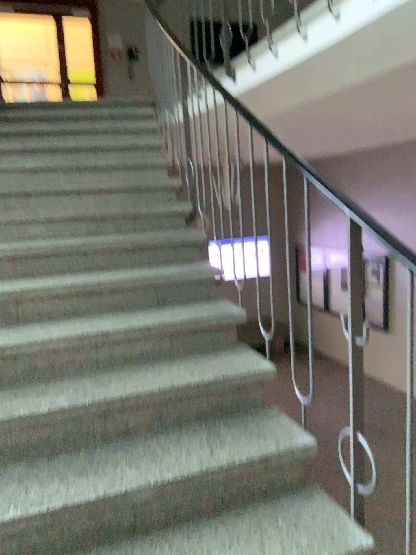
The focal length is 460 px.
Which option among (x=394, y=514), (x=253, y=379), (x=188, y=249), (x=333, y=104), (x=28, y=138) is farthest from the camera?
(x=394, y=514)

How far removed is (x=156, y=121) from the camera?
4090 mm

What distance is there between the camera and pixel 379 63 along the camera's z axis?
2.44 m

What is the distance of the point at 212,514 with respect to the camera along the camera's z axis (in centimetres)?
147

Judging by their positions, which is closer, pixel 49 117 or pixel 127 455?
pixel 127 455

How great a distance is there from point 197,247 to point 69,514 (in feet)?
5.47

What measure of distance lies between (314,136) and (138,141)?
1669mm

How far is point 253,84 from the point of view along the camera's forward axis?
319cm

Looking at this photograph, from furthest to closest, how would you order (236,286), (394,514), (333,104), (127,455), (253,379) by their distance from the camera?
(394,514) → (333,104) → (236,286) → (253,379) → (127,455)

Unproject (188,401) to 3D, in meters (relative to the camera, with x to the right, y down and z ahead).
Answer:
(-0.07, 0.48, 1.70)

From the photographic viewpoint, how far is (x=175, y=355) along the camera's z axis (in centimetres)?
198

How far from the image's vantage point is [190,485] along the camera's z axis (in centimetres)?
140

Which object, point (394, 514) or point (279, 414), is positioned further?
point (394, 514)

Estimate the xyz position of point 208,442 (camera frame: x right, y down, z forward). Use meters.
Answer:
(0.00, 0.60, 1.62)

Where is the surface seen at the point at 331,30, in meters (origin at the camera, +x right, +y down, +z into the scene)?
(0.66, -1.28, 2.46)

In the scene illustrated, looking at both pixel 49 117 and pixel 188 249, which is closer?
pixel 188 249

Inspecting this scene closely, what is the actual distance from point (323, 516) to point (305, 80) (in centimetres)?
242

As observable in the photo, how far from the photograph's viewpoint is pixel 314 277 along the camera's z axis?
152 centimetres

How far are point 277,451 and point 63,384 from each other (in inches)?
34.0

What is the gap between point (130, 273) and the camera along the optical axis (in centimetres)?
242

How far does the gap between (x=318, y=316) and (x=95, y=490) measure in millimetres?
877

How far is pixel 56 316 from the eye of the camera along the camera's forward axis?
6.82 ft

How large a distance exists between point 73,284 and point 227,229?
0.81 meters
